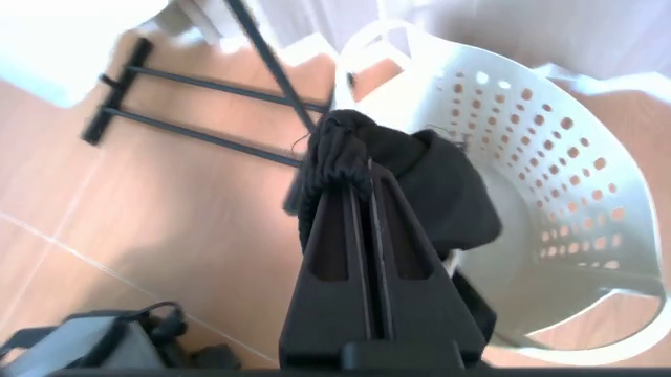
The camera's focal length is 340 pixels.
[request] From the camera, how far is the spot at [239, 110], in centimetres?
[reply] 101.0 centimetres
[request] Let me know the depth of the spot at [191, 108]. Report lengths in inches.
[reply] 41.5 inches
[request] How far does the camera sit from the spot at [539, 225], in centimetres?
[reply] 66.4 centimetres
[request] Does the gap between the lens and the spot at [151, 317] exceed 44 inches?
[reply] no
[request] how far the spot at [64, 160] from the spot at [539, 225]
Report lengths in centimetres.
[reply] 135.9 centimetres
